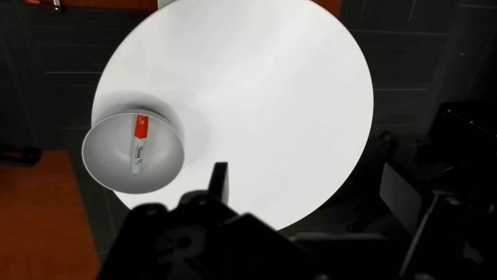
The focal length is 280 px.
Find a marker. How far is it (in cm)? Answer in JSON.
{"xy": [142, 119], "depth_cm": 51.3}
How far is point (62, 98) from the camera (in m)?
1.193
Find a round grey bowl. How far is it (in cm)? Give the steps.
Location: (107, 142)
Edges: (121, 112), (144, 193)
Apparent size = sqrt((144 - 121)^2 + (193 - 112)^2) = 84 px
Actual size ≈ 16.0 cm
Depth = focal length * actual size / apparent size = 280 * 16.0 / 84 = 53.3 cm
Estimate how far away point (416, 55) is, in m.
1.455
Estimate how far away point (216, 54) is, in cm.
51.5
